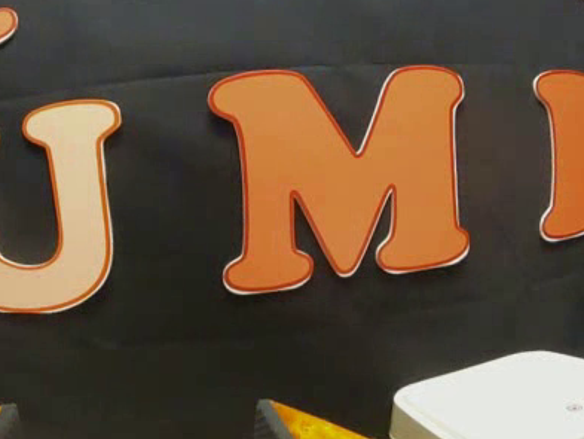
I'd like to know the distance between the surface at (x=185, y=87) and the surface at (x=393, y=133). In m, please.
0.28 meters
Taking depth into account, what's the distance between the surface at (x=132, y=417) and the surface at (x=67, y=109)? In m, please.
0.47 meters
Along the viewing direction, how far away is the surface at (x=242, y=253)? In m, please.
0.58 meters
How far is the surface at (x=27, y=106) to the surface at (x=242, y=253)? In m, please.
0.35 meters
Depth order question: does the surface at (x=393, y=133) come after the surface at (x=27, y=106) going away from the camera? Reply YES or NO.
YES
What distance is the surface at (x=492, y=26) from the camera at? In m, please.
0.59 meters
